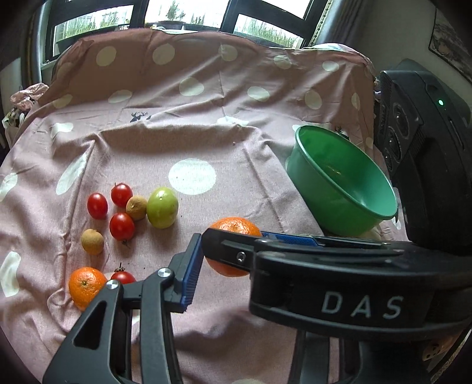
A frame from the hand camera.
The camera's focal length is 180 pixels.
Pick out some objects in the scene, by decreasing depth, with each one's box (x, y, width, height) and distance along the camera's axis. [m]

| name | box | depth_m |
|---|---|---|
| red cherry tomato | [111, 183, 22, 25] | 0.172 |
| small brown longan fruit | [126, 195, 22, 26] | 0.167 |
| green tomato | [146, 187, 32, 42] | 0.167 |
| green plastic bowl | [287, 126, 111, 111] | 0.166 |
| red cherry tomato | [87, 193, 21, 26] | 0.152 |
| red cherry tomato | [109, 213, 26, 28] | 0.149 |
| small brown longan fruit | [81, 229, 23, 27] | 0.128 |
| red cherry tomato | [110, 271, 26, 13] | 0.117 |

